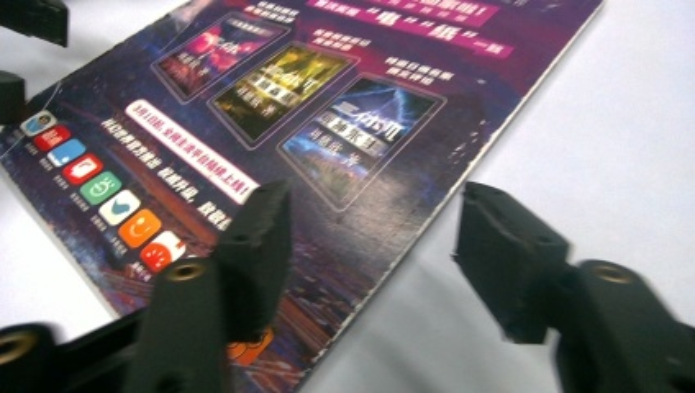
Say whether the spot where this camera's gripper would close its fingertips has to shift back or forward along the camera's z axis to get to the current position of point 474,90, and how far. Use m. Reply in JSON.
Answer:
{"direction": "forward", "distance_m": 0.039}

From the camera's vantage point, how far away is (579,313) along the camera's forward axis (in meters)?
0.061

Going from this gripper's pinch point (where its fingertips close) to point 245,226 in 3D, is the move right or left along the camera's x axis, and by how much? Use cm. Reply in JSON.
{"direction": "left", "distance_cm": 3.0}

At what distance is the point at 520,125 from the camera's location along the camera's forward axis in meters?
0.147

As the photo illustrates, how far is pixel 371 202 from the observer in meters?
0.125

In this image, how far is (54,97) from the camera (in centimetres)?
17.1

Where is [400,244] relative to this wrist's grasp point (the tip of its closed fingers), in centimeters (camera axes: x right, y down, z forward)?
(0.9, 0.9, 0.3)

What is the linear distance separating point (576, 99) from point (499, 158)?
5.0 centimetres

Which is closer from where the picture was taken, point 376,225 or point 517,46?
point 376,225

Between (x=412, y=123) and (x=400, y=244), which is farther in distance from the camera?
(x=412, y=123)

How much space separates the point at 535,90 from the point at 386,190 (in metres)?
0.088

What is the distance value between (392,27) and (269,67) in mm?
66

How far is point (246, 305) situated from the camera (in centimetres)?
7.0

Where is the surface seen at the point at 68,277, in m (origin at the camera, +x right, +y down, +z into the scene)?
(-0.097, 0.028, 0.123)

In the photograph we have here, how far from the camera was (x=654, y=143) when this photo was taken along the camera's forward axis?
5.39 inches

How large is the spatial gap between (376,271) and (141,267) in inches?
3.07

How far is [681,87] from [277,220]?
18.3 cm

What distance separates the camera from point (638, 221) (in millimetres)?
120

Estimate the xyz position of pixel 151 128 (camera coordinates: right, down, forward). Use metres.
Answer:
(-0.085, -0.030, 0.154)

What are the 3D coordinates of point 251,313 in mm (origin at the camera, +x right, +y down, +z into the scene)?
(-19, 23, 70)

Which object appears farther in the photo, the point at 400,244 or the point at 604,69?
the point at 604,69

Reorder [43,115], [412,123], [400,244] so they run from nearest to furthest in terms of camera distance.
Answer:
[400,244], [412,123], [43,115]

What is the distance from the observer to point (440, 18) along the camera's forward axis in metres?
0.182

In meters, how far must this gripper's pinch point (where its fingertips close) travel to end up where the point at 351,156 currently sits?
0.033

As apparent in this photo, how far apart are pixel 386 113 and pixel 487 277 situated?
0.285 feet

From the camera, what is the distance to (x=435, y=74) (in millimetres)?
159

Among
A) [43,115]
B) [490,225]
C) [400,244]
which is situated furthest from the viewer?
[43,115]
